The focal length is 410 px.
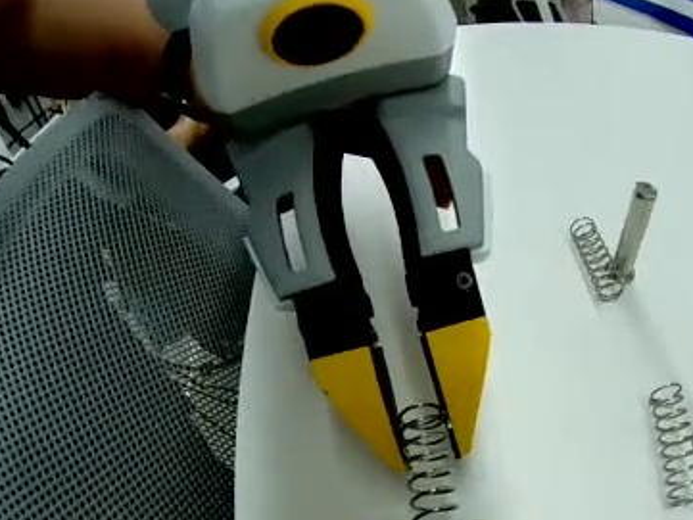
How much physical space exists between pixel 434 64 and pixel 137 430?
0.200 m

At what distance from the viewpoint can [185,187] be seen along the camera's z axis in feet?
0.846

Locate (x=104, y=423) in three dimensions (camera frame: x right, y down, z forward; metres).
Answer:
(-0.122, 0.069, 0.160)

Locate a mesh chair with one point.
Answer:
(73,400)

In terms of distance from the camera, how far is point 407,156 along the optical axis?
5.08 inches

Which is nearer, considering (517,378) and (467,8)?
(517,378)

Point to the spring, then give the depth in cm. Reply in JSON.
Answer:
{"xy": [427, 482], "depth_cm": 13.8}

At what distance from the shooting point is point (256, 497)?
15.4 centimetres

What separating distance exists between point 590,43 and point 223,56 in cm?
62.6

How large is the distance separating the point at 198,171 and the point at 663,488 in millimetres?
316

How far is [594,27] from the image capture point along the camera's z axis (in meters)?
0.566

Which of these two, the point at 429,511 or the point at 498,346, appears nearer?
the point at 429,511

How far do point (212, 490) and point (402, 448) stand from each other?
0.126m

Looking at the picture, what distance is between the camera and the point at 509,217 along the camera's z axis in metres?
0.233

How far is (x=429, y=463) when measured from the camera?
0.144m

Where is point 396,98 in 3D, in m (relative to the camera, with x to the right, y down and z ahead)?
(0.014, -0.056, 0.131)

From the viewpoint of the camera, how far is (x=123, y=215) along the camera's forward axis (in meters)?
0.220

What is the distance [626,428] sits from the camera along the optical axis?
0.126 m

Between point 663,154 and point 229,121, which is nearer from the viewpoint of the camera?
point 229,121
